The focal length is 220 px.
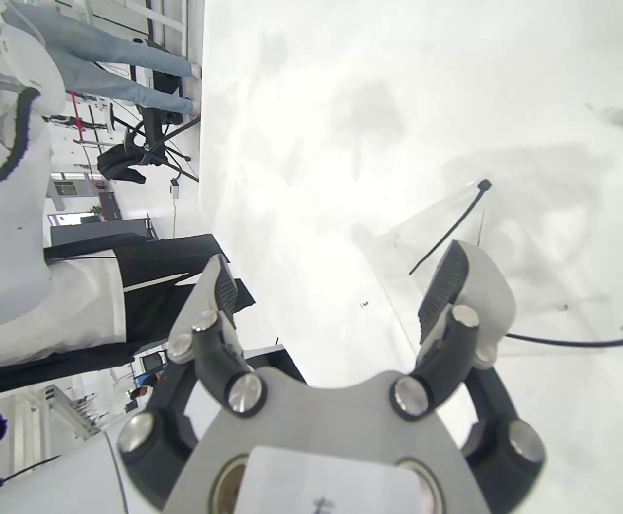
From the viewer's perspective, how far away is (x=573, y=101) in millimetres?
113

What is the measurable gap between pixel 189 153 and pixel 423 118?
2.990 meters

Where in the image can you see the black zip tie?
(463,217)

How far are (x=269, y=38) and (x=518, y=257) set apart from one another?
1.108ft

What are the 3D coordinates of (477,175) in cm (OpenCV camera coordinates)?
(9.9, -4.4, 14.6)

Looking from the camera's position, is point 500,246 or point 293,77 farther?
point 293,77

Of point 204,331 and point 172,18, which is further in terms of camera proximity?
point 172,18

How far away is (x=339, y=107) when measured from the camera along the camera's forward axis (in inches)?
8.26

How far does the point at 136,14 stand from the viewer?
2305 millimetres

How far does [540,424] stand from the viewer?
146mm

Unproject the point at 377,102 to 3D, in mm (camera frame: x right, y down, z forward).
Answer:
(40, -117, 183)

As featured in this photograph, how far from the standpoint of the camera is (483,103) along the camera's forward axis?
137 mm

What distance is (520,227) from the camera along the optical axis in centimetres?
13.5

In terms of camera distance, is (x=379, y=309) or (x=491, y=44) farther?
(x=379, y=309)

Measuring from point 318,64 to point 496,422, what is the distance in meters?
0.283

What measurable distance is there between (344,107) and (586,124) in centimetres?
16.5

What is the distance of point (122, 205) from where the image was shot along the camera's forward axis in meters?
5.115

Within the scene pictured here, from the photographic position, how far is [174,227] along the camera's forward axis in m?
3.529
